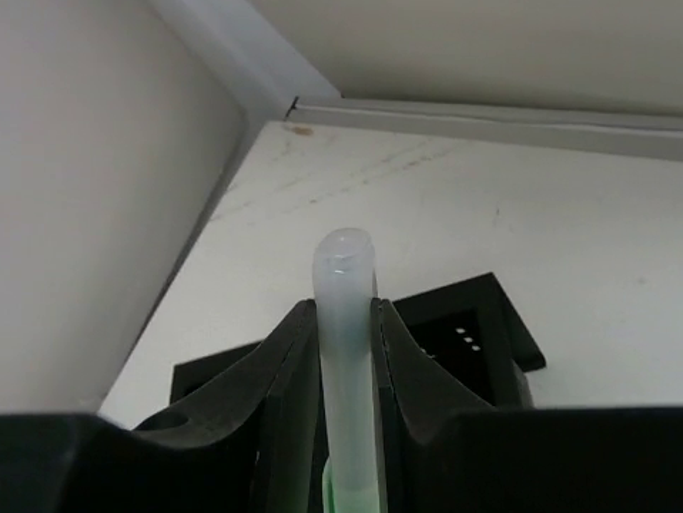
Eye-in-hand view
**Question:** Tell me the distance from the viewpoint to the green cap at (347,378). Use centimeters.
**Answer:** 15.0 centimeters

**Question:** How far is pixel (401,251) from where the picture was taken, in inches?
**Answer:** 17.7 inches

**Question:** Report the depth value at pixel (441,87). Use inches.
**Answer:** 20.8 inches

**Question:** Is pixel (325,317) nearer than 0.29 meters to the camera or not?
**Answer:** Yes

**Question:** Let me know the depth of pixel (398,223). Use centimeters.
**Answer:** 46.5 centimeters

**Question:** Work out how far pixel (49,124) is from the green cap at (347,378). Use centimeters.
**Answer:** 48.3 centimeters

